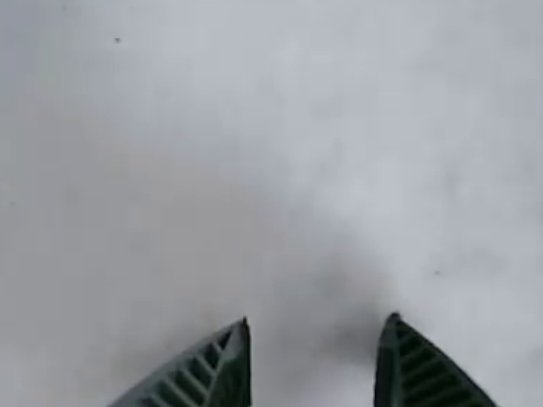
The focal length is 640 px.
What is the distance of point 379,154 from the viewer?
13.0 centimetres

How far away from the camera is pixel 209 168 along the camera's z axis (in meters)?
0.133

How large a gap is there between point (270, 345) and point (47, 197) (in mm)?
56

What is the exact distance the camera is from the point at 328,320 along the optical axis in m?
0.131

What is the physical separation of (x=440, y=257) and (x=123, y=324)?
6.8 centimetres

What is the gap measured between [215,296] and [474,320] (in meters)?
0.053

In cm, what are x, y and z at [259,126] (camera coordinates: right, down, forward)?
(-0.2, -1.6, 13.2)

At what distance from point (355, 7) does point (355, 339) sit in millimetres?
67

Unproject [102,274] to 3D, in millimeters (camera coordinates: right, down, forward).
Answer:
(-36, 15, 135)

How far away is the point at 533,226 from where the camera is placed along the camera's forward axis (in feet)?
0.416

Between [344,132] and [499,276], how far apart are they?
4.3 cm

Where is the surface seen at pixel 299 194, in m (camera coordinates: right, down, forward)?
(0.006, -0.002, 0.131)

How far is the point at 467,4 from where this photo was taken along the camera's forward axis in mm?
126

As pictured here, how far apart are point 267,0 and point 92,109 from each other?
0.042 metres

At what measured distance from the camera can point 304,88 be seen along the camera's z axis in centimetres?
12.9

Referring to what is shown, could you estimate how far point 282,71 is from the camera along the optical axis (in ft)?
0.424

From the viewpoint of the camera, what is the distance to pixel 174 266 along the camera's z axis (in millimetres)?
134

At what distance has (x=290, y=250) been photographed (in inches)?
5.18
